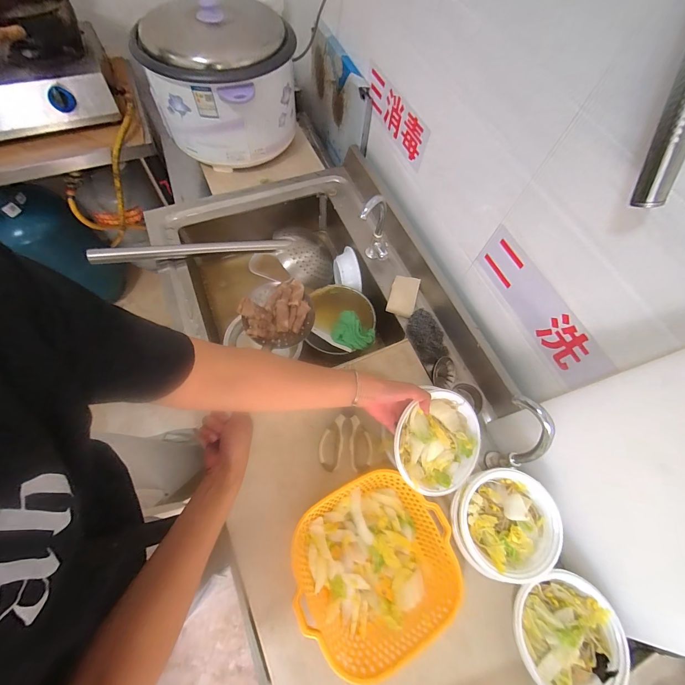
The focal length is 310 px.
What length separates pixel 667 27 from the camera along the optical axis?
294mm

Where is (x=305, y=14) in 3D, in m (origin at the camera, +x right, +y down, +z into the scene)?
(-0.114, -1.019, 0.964)

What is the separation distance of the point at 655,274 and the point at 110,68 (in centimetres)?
169.3

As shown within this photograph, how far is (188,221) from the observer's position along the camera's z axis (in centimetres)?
79.4

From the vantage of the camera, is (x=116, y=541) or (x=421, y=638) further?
(x=421, y=638)

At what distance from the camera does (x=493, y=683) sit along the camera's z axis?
442 mm

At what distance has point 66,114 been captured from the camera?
89.6 cm

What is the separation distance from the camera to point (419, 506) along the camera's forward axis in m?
0.505

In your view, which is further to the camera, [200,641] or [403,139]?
[200,641]

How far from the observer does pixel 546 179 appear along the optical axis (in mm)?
439

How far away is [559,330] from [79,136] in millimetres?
1338

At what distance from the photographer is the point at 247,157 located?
2.754 ft

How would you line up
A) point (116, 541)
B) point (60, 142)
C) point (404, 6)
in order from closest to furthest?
point (116, 541) < point (404, 6) < point (60, 142)

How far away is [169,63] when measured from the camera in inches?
26.49

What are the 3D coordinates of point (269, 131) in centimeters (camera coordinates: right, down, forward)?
(-19.0, -55.1, 81.2)

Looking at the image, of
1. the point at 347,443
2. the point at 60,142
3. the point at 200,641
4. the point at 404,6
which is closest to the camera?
the point at 347,443

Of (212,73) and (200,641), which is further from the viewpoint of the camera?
(200,641)

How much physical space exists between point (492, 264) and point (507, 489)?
402 millimetres

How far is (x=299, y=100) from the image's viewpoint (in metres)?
1.120

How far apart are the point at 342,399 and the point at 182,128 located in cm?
82.0

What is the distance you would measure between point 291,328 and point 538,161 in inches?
19.18

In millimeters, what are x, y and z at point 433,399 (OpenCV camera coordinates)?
(155, 96, 528)

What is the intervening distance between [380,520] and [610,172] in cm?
59.1
